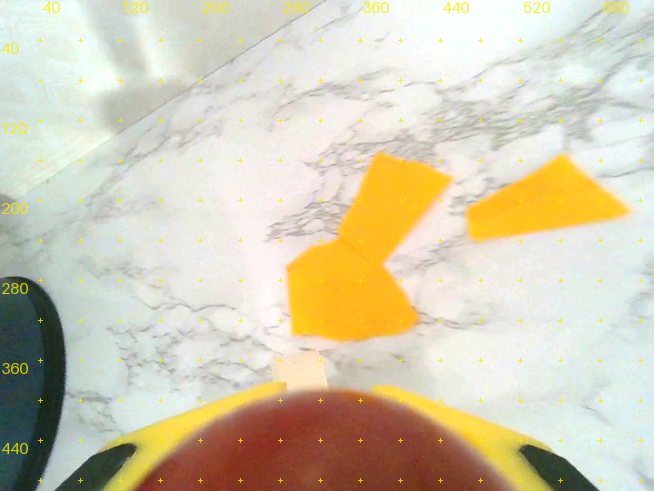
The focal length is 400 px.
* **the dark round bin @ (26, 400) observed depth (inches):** 11
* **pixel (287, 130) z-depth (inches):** 11
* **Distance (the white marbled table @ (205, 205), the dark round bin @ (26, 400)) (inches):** 8
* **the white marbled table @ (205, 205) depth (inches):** 12
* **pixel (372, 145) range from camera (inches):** 10
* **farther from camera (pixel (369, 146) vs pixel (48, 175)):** pixel (48, 175)
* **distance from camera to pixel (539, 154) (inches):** 8
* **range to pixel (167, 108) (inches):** 14
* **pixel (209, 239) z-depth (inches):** 11
